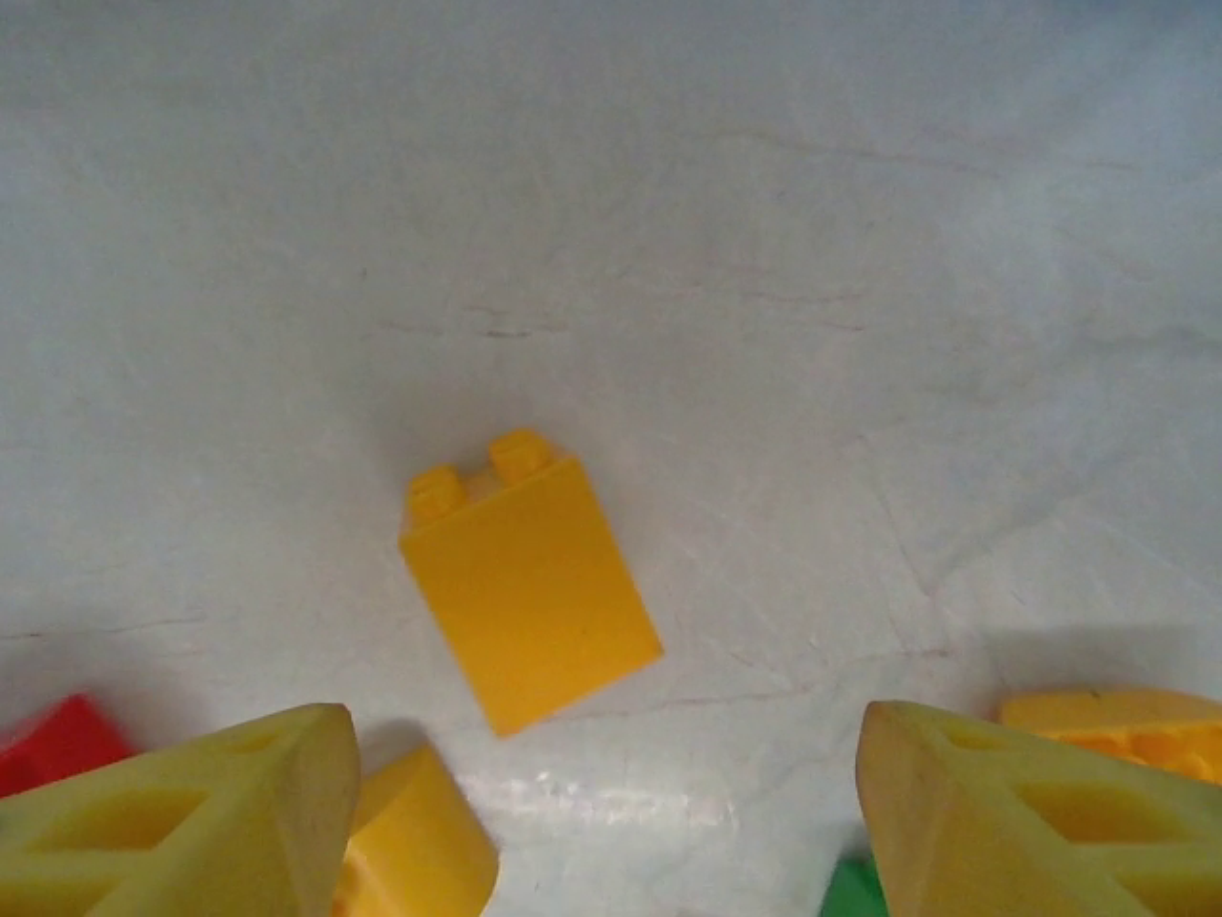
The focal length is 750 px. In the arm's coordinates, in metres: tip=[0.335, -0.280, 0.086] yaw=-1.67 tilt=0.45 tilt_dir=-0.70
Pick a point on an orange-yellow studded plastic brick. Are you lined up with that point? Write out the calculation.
Orange-yellow studded plastic brick: pixel (510, 553)
Where the gripper would land: (554, 660)
Gap right in the picture ~ -0.007 m
Gap up in the picture ~ 0.018 m
Picture right, in the arm's axes = (cos(yaw), sin(yaw)) = (cos(-1.67), sin(-1.67)) = (-0.099, -0.995)
Picture up, in the arm's axes = (-sin(yaw), cos(yaw)) = (0.995, -0.099)
Move = gap right * picture right + gap up * picture up = -0.007 * (-0.099, -0.995) + 0.018 * (0.995, -0.099) = (0.019, 0.005) m
New position = tip + move = (0.335, -0.280) + (0.019, 0.005) = (0.354, -0.275) m
Distance to move = sqrt(0.019**2 + 0.005**2) = 0.01965 m
Lined up (within 0.02 m)? 0.01965 < 0.02, so yes
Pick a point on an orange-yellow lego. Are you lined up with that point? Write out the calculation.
Orange-yellow lego: pixel (1169, 730)
Where the gripper would land: (554, 660)
Gap right in the picture ~ 0.141 m
Gap up in the picture ~ -0.033 m
Picture right, in the arm's axes = (cos(yaw), sin(yaw)) = (cos(-1.67), sin(-1.67)) = (-0.099, -0.995)
Picture up, in the arm's axes = (-sin(yaw), cos(yaw)) = (0.995, -0.099)
Move = gap right * picture right + gap up * picture up = 0.141 * (-0.099, -0.995) + (-0.033) * (0.995, -0.099) = (-0.047, -0.137) m
New position = tip + move = (0.335, -0.280) + (-0.047, -0.137) = (0.288, -0.417) m
Distance to move = sqrt((-0.047)**2 + (-0.137)**2) = 0.145 m
Lined up (within 0.02 m)? 0.145 >= 0.02, so no
